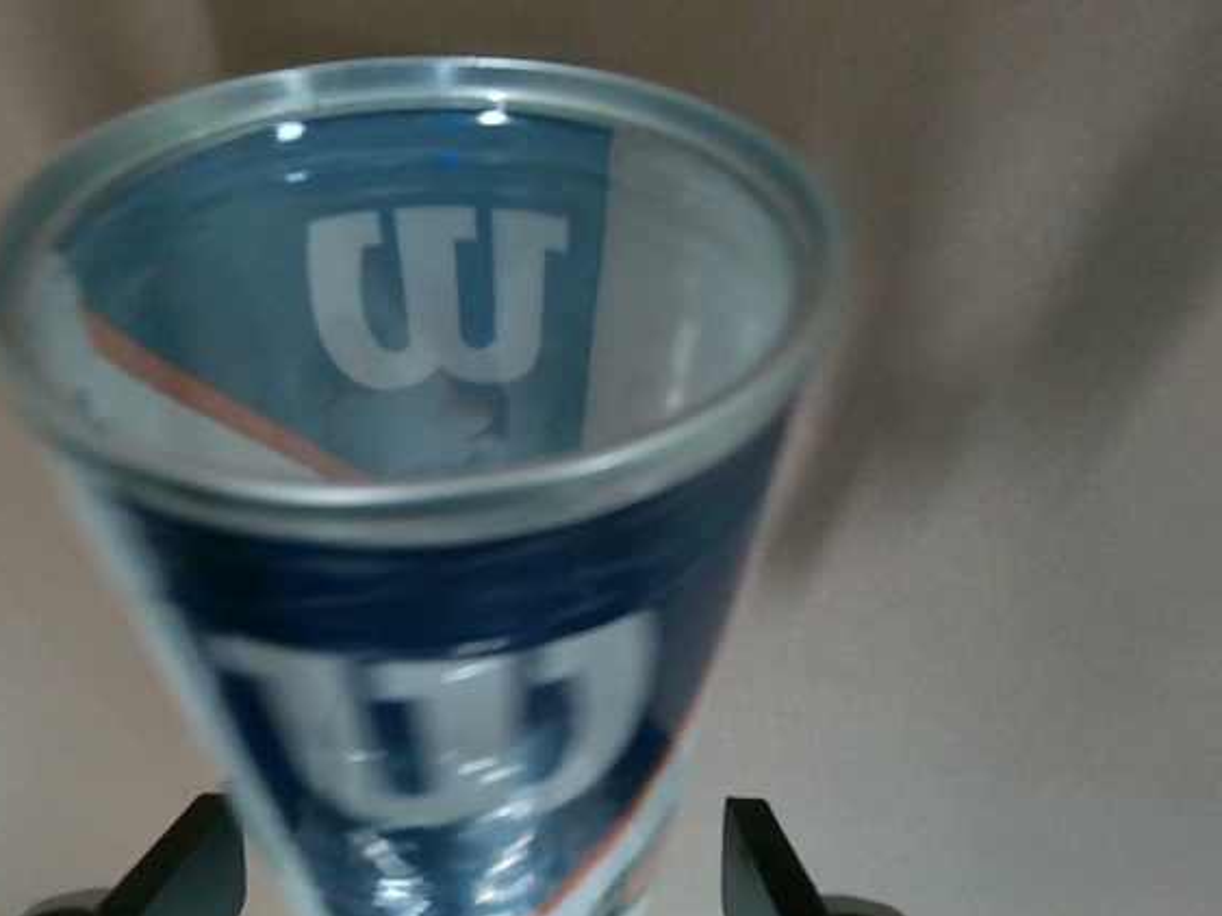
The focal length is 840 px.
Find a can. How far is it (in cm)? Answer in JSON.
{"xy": [409, 359], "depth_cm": 12.5}
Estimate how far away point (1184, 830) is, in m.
0.205
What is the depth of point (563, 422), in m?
0.130
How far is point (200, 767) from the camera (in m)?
0.257
